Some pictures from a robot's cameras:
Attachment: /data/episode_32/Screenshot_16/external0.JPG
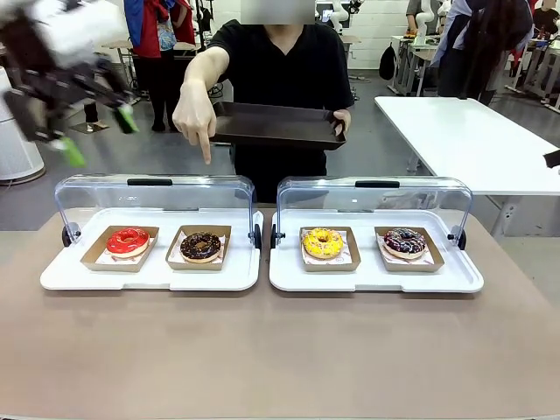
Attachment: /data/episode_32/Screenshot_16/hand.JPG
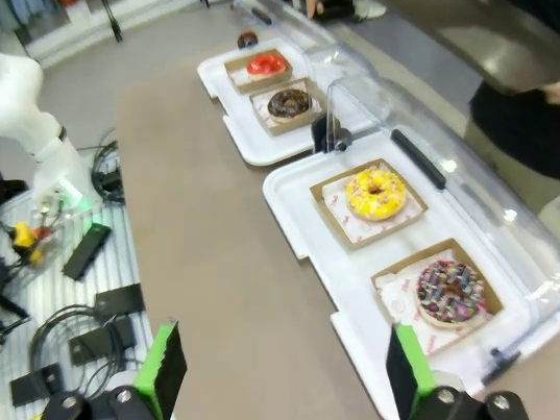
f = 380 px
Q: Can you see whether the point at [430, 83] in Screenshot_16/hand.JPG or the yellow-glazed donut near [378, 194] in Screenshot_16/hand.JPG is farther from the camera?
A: It's the point at [430, 83] in Screenshot_16/hand.JPG.
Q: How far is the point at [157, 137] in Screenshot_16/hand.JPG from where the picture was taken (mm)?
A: The depth is 793 millimeters.
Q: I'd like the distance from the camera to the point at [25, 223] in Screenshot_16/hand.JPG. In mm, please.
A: 886 millimeters.
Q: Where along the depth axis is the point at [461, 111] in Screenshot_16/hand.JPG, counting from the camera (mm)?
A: It's 1906 millimeters away.
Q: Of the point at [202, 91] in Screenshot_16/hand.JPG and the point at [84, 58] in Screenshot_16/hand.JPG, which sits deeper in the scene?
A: It's the point at [84, 58] in Screenshot_16/hand.JPG.
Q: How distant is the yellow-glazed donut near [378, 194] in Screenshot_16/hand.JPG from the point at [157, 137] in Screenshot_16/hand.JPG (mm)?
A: About 491 millimeters, straight-line.
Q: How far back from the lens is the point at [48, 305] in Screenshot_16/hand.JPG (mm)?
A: Approximately 722 millimeters.
